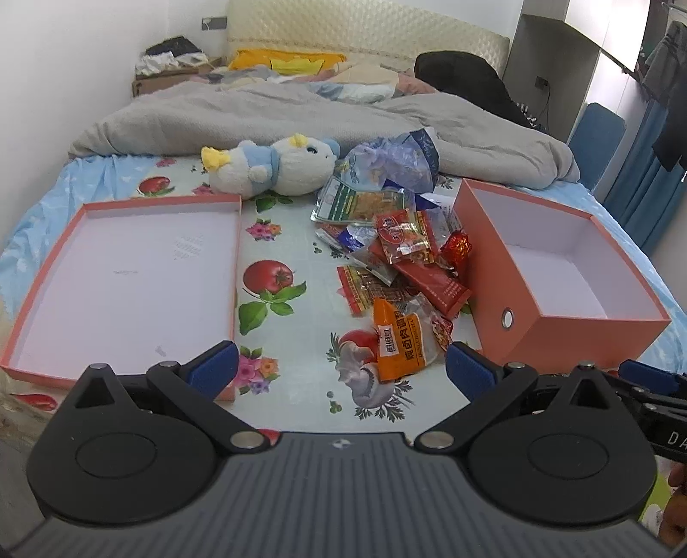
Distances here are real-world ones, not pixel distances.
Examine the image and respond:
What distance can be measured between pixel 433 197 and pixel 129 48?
178.4 cm

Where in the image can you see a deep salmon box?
[570,274]

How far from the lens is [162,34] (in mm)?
1417

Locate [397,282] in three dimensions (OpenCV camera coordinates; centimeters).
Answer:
(7.8, 1.9, 45.4)

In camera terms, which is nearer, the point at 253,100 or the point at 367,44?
the point at 253,100

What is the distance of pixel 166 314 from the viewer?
13.79 inches

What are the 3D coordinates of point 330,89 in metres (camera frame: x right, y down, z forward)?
(-0.041, -0.628, 1.002)

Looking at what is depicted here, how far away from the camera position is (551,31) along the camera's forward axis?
1369 mm

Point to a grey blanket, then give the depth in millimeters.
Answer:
[300,115], 736 millimeters

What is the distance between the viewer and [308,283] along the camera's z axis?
0.433m

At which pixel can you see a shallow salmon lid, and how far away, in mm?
(124, 274), 379 mm

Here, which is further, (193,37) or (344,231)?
(193,37)

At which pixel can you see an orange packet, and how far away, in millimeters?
[396,343], 348 millimeters

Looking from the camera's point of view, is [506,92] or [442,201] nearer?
[442,201]

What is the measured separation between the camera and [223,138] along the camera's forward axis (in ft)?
2.057

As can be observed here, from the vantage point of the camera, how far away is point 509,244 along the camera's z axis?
0.584 meters

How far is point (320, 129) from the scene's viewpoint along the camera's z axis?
26.37 inches

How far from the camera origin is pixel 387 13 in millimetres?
1481

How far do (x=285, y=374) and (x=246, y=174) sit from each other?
329mm

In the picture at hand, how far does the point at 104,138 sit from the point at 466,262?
0.860 metres

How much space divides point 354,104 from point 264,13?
3.844ft
